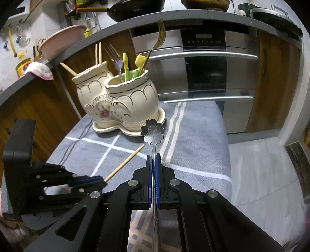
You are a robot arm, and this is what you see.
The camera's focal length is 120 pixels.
How far off is the point at (145, 96) from whoever took this picture?
=> The range from the camera to the point at (145, 96) is 7.6 in.
Let me know the depth of the flower-shaped spoon at (153, 131).
=> From the lens, the flower-shaped spoon at (153, 131) is about 5.3 in away.
Estimate the true distance between the point at (103, 182) and the gold fork at (161, 37).
=> The distance of the point at (103, 182) from the gold fork at (161, 37) is about 10.3 in.
What is the true 3D distance from the flower-shaped spoon at (153, 131) to the silver fork at (115, 57)?
=> The real-world distance between the flower-shaped spoon at (153, 131) and the silver fork at (115, 57) is approximately 7.3 in.
